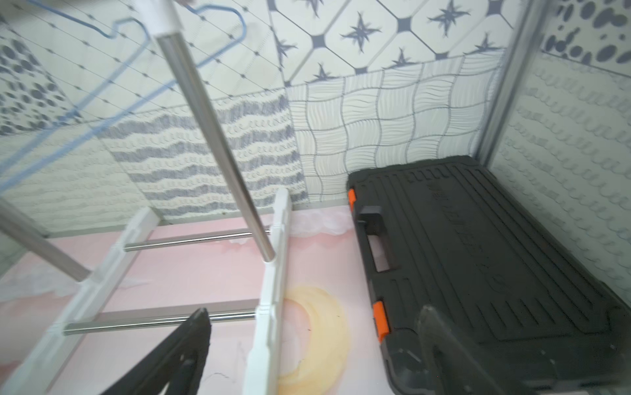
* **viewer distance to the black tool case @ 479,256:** 12.8 inches.
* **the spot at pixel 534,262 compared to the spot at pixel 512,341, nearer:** The spot at pixel 512,341.
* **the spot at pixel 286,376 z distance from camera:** 12.6 inches.
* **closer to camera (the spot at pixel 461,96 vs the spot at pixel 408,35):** The spot at pixel 408,35.
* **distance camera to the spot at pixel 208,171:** 20.4 inches.
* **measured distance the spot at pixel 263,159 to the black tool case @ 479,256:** 16.8 inches.
